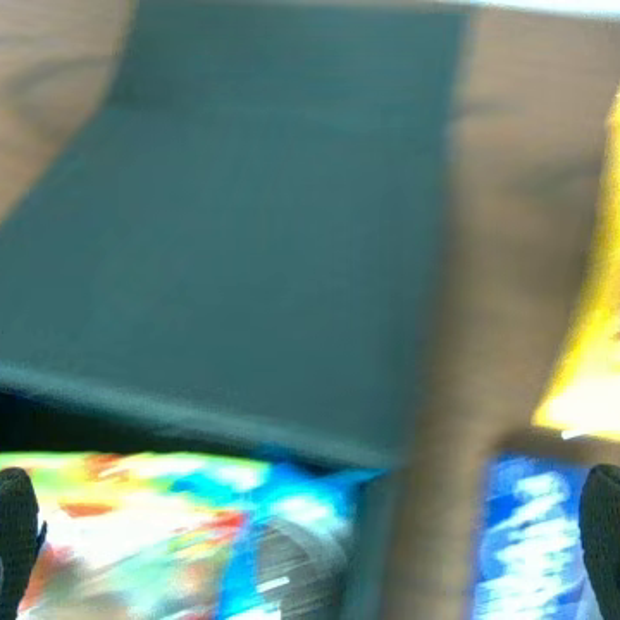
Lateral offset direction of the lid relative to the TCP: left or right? Left.
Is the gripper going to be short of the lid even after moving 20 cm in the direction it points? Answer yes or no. No.
